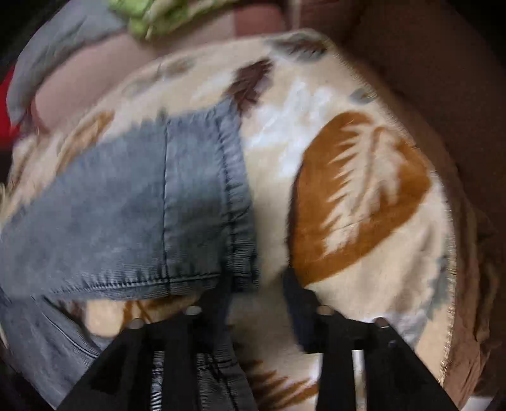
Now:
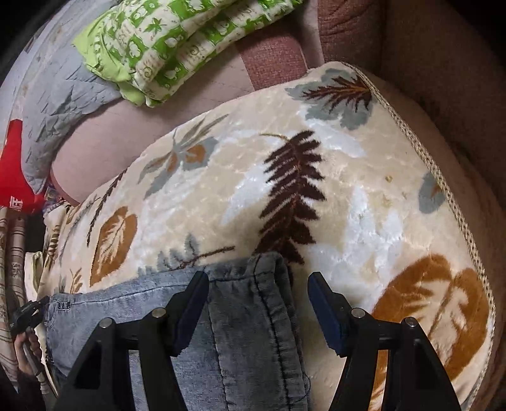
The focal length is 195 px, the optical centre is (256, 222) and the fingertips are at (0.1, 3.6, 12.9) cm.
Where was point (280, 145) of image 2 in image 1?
[245, 66]
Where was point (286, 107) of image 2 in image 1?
[256, 49]
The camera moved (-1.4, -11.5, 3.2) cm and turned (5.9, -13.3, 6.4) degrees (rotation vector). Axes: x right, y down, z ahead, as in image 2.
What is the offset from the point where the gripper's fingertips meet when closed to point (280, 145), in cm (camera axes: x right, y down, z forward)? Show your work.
Same point in image 1: (245, 66)
Lens distortion: too large to triangulate
Depth by eye ≈ 19.7 cm
Right of the camera ≈ 2.6 cm
Down from the camera ≈ -8.3 cm
Offset = (right, down, depth) - fingertips = (2.6, -8.3, 19.7) - (0.1, 3.6, 12.9) = (2.5, -11.9, 6.8) cm
Is that point where the fingertips would close? no
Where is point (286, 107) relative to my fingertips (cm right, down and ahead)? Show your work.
Same point in image 1: (256, 49)
Lens distortion: too large to triangulate
Depth by eye ≈ 21.8 cm
Right of the camera ≈ 3.9 cm
Down from the camera ≈ -14.8 cm
Offset = (right, down, depth) - fingertips = (3.9, -14.8, 21.8) - (0.1, 3.6, 12.9) = (3.8, -18.4, 8.9) cm
Is that point where the fingertips would close? no
